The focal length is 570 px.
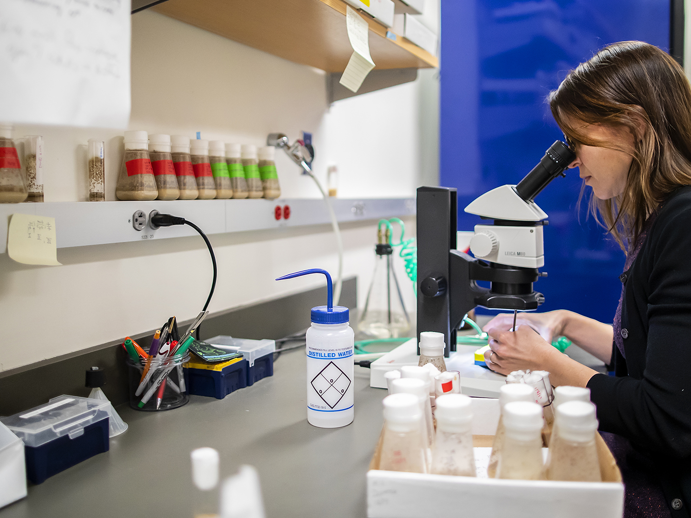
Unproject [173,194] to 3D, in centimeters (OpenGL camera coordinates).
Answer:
(-33, 13, -112)

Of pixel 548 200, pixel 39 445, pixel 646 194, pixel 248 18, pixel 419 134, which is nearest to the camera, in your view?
pixel 39 445

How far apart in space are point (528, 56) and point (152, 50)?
1.54 m

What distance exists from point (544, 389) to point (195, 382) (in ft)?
2.07

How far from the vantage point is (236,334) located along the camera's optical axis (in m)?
1.34

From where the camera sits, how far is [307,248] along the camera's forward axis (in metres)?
1.72

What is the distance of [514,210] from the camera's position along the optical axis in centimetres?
100

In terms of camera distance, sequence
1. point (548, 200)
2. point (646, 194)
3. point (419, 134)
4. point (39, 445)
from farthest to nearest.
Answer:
point (419, 134) > point (548, 200) > point (646, 194) > point (39, 445)

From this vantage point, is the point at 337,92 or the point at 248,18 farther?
the point at 337,92

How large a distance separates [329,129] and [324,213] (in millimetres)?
315

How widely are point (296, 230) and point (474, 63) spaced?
3.74 ft

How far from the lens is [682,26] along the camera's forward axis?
2083 mm

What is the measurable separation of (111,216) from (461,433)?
2.30 ft

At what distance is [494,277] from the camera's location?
104 centimetres

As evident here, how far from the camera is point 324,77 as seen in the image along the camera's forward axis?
1779 millimetres

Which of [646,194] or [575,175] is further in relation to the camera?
[575,175]

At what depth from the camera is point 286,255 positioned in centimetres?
162

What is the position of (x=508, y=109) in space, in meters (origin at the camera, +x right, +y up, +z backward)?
(0.65, 0.60, -2.21)

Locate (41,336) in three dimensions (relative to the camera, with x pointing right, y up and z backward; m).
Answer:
(-0.51, -0.13, -0.98)

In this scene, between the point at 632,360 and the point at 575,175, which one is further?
the point at 575,175

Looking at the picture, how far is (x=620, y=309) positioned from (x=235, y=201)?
842 millimetres

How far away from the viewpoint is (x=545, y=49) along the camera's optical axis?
83.5 inches

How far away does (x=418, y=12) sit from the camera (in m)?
1.46
